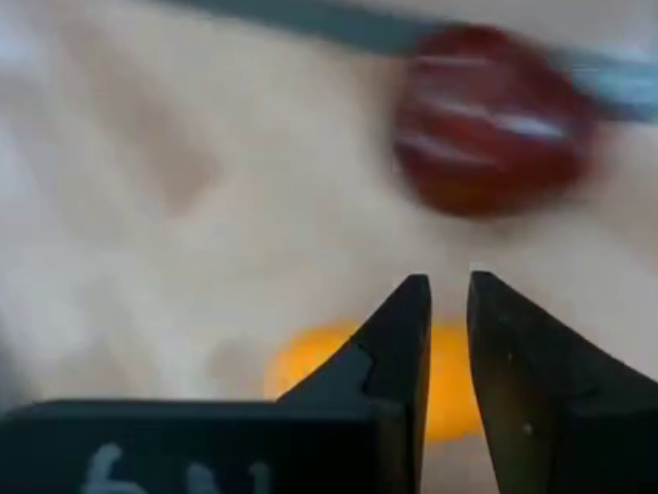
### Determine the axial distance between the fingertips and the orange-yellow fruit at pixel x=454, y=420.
Approx. 6.0cm

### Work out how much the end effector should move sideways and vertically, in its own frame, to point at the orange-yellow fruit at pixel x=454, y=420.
Right by 1.2cm / down by 8.8cm

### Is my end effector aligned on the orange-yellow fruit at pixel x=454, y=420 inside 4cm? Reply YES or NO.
NO

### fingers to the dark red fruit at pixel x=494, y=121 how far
Approx. 9.3cm

